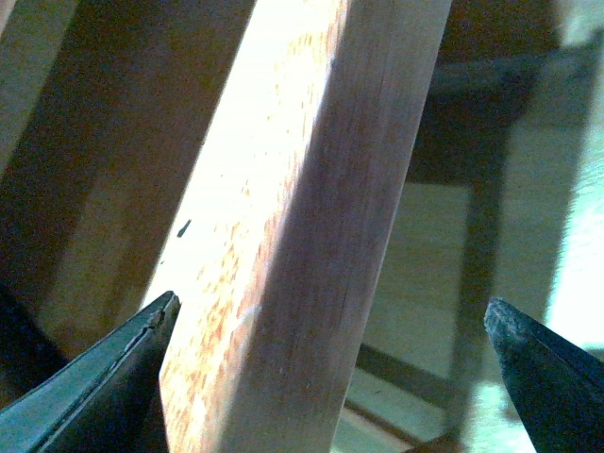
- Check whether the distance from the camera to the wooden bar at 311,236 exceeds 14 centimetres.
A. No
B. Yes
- A
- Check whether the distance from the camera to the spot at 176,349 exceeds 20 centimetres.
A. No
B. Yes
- A
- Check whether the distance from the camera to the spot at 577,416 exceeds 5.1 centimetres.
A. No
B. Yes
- B
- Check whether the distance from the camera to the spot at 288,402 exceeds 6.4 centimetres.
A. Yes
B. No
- A
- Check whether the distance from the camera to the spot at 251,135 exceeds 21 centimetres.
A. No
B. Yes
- A
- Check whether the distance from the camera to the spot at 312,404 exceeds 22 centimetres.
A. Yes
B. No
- B
